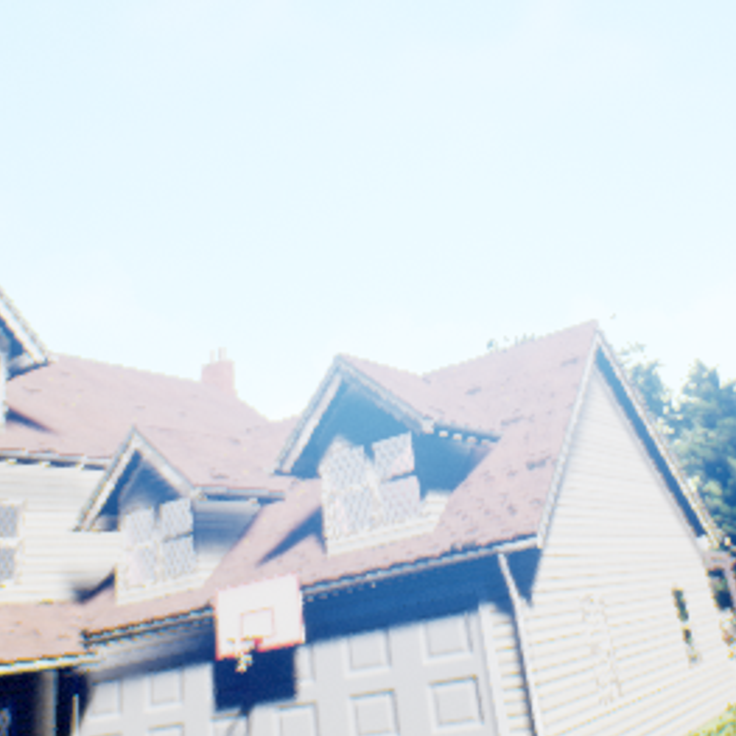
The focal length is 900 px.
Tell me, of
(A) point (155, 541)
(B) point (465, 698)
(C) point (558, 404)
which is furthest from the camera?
(A) point (155, 541)

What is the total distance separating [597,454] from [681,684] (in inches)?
181

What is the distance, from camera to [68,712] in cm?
1899

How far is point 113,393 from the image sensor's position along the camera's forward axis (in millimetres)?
26021

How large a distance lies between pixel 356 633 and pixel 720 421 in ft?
124

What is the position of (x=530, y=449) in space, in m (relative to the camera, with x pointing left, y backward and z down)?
(-2.88, -15.94, 1.25)

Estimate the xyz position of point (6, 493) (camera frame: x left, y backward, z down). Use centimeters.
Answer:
(695, -1917, 217)

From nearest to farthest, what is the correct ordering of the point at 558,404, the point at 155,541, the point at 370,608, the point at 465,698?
the point at 465,698 < the point at 370,608 < the point at 558,404 < the point at 155,541

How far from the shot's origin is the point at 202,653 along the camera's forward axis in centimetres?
1744

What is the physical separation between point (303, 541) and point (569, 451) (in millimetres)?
5115

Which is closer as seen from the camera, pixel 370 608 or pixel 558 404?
pixel 370 608

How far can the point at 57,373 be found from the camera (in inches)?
1001

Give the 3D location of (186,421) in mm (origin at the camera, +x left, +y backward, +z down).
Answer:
(4957, -26571, 1161)

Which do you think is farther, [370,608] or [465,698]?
[370,608]

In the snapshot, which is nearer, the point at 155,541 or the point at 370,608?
the point at 370,608

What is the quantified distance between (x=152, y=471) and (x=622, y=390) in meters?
10.0

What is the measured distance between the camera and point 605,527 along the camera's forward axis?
694 inches

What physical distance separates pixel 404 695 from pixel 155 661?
5299mm

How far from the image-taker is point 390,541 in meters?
15.7

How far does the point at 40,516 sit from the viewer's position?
19.7 metres

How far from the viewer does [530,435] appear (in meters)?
16.4

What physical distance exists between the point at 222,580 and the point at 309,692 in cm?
272

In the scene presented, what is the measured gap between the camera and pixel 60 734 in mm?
19018
